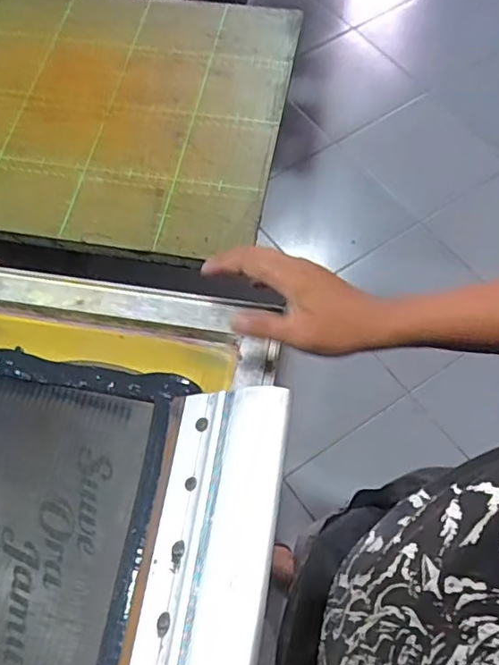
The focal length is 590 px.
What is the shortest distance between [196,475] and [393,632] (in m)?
0.200

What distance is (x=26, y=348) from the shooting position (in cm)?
54.5

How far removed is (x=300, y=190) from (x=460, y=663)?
177.4cm

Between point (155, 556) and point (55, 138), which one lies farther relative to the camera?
point (55, 138)

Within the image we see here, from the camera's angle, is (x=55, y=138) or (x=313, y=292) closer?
(x=313, y=292)

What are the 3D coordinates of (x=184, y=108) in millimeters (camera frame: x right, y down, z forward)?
(-77, -256, 705)

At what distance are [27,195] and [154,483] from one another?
14.11 inches

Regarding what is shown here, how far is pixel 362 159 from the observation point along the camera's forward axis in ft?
6.202

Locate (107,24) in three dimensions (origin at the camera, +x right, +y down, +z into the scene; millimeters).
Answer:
(-179, -380, 767)

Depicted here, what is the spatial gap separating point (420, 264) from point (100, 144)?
1.331 meters

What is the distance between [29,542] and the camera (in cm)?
45.6

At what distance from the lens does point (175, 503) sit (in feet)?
1.465

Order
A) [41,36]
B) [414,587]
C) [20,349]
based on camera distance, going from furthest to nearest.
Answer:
[41,36] > [20,349] > [414,587]

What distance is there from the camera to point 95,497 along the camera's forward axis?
1.555 feet

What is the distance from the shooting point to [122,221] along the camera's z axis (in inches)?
24.75

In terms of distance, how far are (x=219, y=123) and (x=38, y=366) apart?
1.162 ft

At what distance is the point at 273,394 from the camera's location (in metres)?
0.450

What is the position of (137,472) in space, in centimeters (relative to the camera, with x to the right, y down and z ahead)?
(-9.5, 11.9, 48.3)

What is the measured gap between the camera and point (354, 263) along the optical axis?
5.816 ft

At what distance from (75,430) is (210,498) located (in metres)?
0.151

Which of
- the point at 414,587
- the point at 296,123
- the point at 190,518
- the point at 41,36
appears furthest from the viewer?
the point at 296,123

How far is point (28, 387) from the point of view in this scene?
52.5 cm

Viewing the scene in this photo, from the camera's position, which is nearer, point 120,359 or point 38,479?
point 38,479
